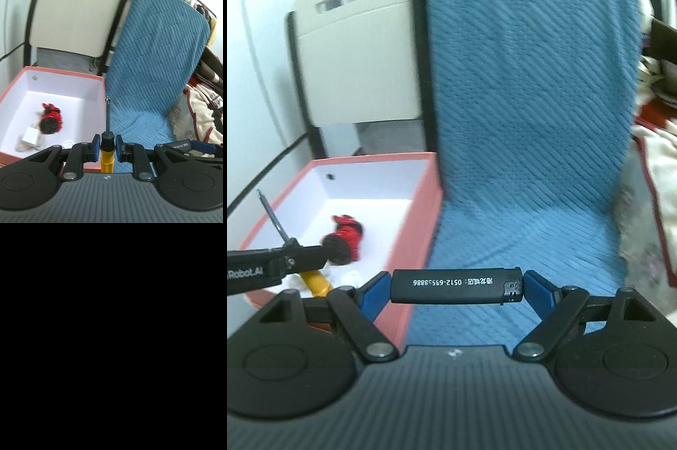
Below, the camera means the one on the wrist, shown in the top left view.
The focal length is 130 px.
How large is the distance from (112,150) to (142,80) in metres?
0.413

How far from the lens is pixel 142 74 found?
476 millimetres

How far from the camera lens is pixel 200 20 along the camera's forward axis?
32.1 cm

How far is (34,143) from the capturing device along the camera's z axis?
27.7 cm

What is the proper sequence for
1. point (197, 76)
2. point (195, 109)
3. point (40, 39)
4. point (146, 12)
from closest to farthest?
point (146, 12)
point (40, 39)
point (195, 109)
point (197, 76)

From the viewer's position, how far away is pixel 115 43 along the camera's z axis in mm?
409

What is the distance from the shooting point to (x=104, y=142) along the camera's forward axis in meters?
0.136

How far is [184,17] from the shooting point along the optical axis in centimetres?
32.5

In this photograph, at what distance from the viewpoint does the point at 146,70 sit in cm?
46.8

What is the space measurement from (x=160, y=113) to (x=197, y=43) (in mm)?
381

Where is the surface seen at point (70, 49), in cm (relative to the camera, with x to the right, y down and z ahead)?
(-14.9, -22.3, 41.2)

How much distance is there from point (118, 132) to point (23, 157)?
0.323 m

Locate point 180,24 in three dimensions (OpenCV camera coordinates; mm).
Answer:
(258, -320, 346)

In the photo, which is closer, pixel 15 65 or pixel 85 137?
pixel 85 137

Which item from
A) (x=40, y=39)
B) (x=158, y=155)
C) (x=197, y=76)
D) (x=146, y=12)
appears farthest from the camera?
(x=197, y=76)

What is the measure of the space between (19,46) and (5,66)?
0.139 m

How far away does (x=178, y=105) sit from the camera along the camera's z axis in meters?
0.572

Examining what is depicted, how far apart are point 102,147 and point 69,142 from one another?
205mm

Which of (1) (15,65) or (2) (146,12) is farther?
(1) (15,65)

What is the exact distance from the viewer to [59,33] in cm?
36.8

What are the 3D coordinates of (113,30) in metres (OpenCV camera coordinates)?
(0.006, -0.270, 0.375)

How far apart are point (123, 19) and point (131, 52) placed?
0.419 feet

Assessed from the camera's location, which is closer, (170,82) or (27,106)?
(27,106)
